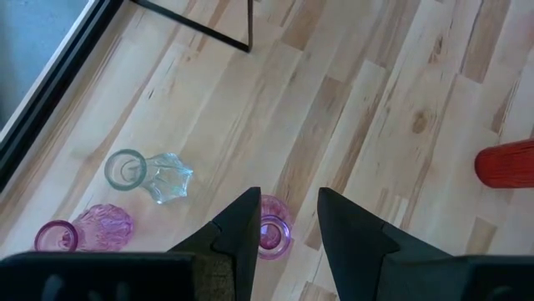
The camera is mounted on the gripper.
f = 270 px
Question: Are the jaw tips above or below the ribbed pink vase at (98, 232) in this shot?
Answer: above

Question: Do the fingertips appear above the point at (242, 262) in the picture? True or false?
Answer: true

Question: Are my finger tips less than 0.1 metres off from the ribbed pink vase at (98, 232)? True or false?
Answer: false

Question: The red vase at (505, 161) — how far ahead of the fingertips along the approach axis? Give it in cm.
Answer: around 21.7 centimetres

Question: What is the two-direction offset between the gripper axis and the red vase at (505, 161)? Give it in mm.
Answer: right: 287 millimetres and down: 70 millimetres

